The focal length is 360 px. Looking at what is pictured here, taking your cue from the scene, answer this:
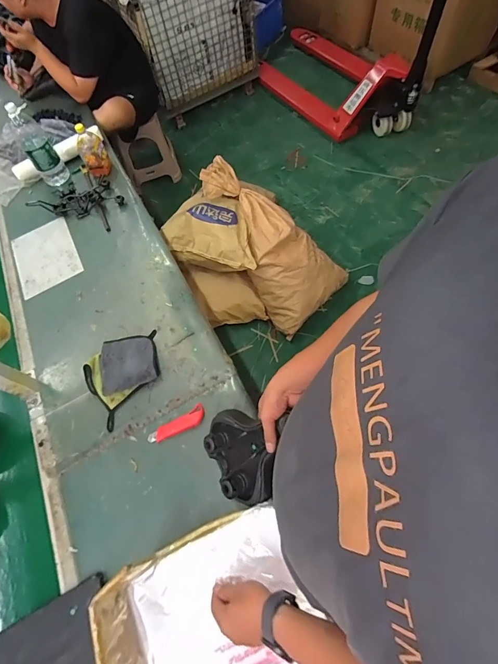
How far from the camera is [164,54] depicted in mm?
1966

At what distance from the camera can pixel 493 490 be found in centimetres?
20.9

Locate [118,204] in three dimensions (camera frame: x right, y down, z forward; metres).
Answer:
(-0.481, -0.479, 1.205)

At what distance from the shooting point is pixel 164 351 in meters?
0.993

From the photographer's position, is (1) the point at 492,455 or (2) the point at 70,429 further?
(2) the point at 70,429

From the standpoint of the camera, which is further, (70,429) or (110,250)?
(110,250)

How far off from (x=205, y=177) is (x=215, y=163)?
0.080m

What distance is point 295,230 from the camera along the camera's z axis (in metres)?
1.526

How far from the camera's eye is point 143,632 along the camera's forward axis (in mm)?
714

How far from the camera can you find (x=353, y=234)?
1876 millimetres

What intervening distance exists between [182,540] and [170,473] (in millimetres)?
154

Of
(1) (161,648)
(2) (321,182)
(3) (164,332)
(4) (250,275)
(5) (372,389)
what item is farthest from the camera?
(2) (321,182)

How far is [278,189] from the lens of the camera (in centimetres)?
205.4

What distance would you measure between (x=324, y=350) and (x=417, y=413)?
348 mm

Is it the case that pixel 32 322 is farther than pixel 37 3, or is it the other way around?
pixel 37 3

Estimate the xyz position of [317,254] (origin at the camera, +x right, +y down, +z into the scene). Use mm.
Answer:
(302, -372, 1596)

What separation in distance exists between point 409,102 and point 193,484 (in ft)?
7.110

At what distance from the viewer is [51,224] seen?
3.899 ft

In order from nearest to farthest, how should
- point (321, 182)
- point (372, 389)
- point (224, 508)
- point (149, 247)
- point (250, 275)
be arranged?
point (372, 389) → point (224, 508) → point (149, 247) → point (250, 275) → point (321, 182)

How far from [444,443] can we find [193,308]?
2.804 feet

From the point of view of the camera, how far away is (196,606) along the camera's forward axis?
733 millimetres

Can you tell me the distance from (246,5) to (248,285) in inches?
78.01

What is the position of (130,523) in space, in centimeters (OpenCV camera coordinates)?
(-26.6, 40.0, 84.1)
